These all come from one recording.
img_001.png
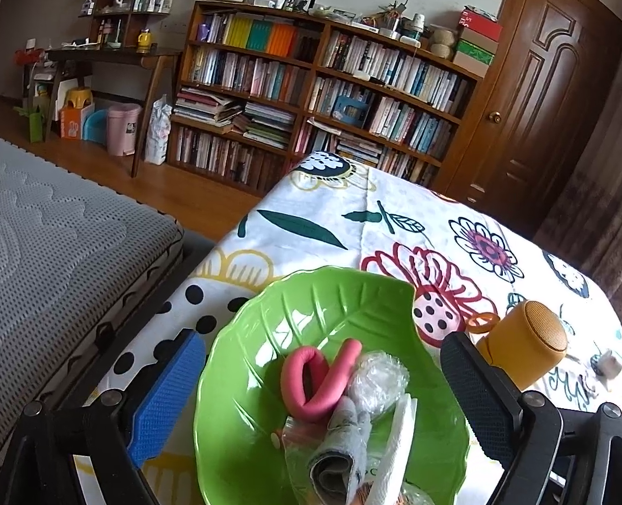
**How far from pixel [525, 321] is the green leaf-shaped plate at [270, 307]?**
Around 8.2 in

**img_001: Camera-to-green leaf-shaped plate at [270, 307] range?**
Around 8.9 in

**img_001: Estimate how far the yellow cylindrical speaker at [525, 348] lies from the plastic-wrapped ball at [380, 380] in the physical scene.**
Around 5.1 in

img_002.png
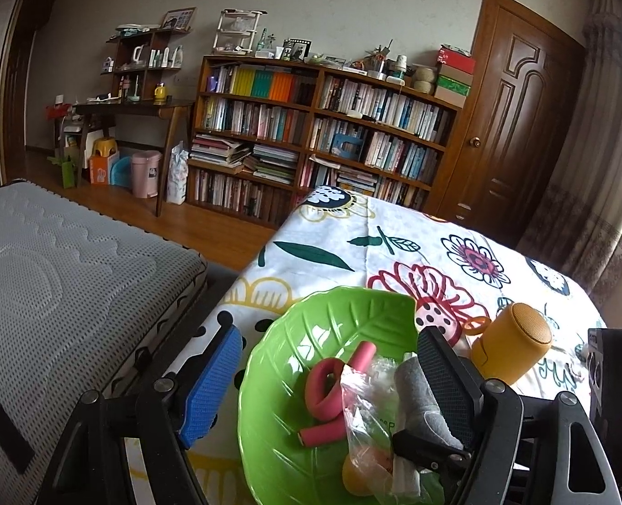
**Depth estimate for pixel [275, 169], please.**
Around 67.3 in

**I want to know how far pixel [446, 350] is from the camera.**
Around 3.6 in

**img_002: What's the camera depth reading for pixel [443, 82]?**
Around 49.1 in

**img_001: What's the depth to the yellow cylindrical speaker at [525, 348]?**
Around 8.1 in

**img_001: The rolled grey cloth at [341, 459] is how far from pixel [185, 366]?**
Around 3.6 in

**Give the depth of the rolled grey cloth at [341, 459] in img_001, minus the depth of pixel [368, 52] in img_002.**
-48.7 in

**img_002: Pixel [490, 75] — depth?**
Around 48.7 in

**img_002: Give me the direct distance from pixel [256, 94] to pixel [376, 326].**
Around 67.5 in

